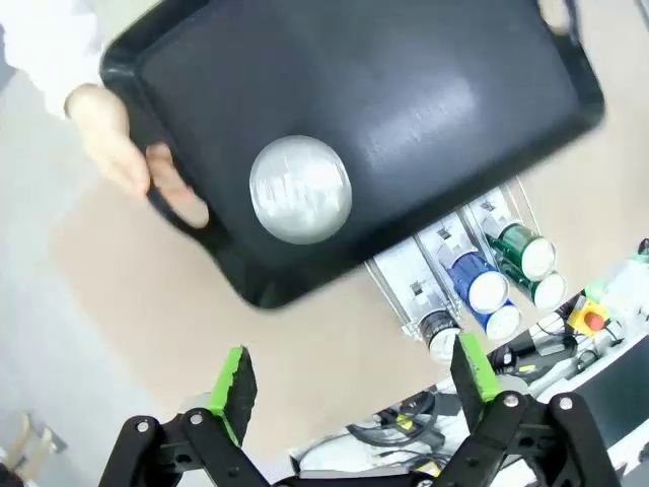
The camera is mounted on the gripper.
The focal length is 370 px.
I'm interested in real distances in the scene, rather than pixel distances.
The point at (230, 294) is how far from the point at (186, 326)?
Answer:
approximately 10.5 centimetres
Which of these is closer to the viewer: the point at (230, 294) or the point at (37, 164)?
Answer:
the point at (230, 294)
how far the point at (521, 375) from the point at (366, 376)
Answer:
approximately 43.8 centimetres
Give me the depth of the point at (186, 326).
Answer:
approximately 57.5 centimetres
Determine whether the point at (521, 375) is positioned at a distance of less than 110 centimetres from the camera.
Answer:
yes
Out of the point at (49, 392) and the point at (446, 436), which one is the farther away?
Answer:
the point at (49, 392)
